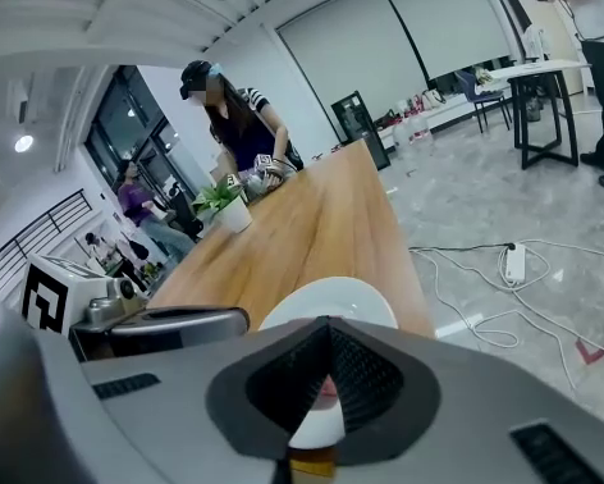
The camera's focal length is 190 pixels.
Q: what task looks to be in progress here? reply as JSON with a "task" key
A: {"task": "using the gripper to handle something at the white dish"}
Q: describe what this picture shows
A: A wrist or hand-held gripper view over a wooden table with a white dish and a potted plant, with people standing along the left side of a bright room with a grey floor.
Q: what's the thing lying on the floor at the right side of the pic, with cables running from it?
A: a white power strip
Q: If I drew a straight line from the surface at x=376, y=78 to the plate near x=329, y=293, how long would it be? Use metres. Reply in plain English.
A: About 3.6 m, straight-line.
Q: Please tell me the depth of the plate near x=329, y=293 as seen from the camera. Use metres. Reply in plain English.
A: Depth: 0.2 m.
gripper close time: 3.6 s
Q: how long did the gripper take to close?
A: The gripper took 3.6 s to close.
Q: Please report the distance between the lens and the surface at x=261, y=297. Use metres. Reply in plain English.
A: Roughly 0.3 m from the viewpoint.
